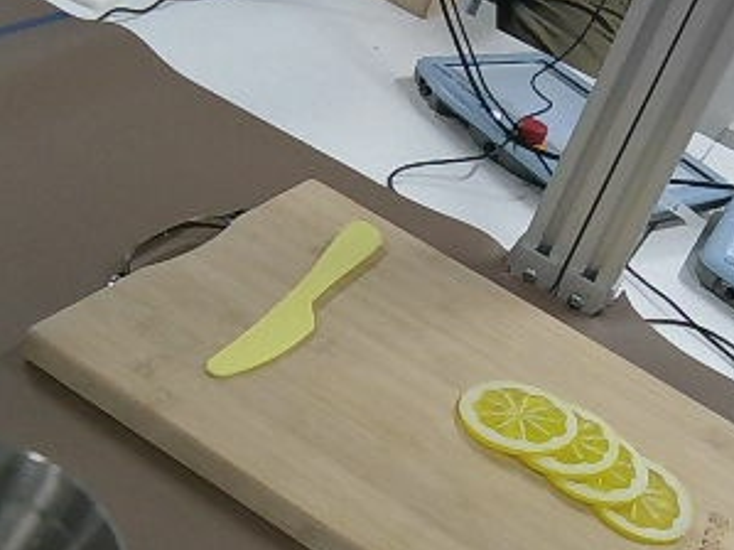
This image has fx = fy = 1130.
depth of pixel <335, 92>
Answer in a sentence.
From the lens, pixel <335, 92> is about 110.5 cm away.
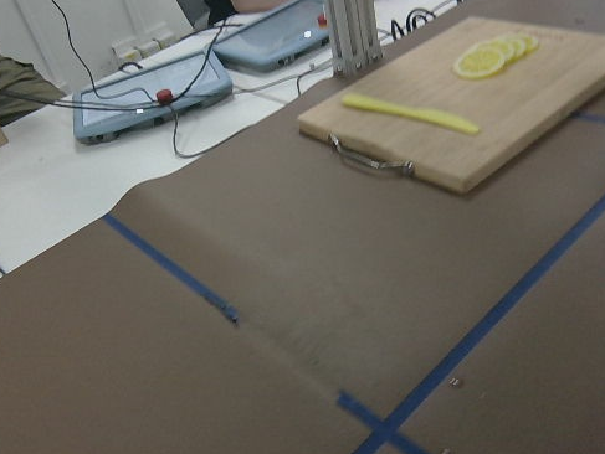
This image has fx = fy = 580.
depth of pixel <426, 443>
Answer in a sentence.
From the lens, pixel <426, 443> is about 36.9 cm away.
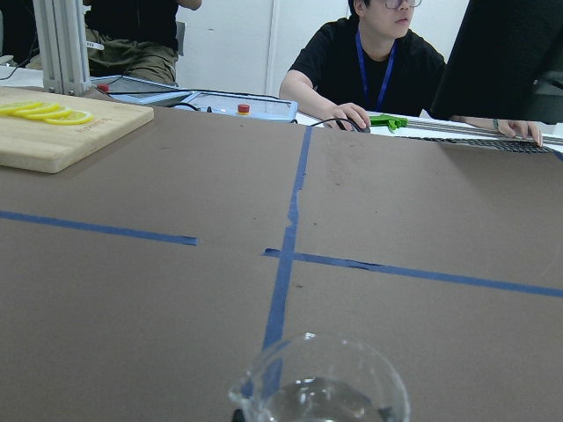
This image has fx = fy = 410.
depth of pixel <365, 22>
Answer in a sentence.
From the lens, pixel <365, 22> is about 127.3 cm away.
